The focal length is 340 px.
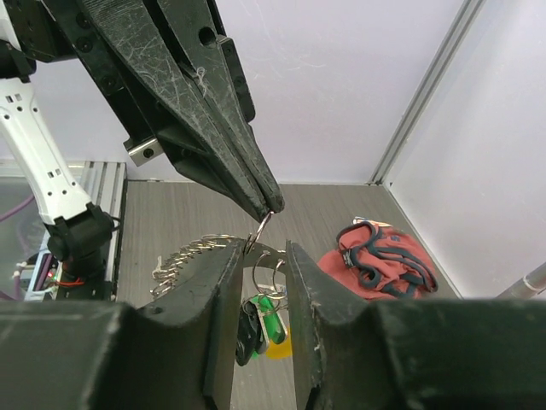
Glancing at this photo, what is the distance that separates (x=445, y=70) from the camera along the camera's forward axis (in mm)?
789

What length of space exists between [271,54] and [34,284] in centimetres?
62.7

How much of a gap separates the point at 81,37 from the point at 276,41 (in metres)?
0.627

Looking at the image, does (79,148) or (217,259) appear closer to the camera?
(217,259)

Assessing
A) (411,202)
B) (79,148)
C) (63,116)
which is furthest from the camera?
(411,202)

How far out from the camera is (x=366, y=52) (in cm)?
75.2

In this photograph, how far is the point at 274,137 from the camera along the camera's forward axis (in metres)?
0.859

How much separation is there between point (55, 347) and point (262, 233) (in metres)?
0.722

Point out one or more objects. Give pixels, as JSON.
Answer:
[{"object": "chain", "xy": [193, 252]}, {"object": "keyring", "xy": [260, 231]}]

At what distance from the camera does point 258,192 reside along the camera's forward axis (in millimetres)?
147

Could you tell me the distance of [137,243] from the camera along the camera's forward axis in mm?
665

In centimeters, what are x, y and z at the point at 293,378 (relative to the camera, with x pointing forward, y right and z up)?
(53.7, 4.0, -27.4)

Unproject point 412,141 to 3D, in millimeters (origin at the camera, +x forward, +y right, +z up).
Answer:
(904, 391, 183)

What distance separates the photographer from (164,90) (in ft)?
0.458

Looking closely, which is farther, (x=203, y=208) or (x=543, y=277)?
(x=203, y=208)

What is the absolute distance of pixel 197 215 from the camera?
2.466ft

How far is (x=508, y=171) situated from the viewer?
651 millimetres

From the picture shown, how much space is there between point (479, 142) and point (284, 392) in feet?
2.081
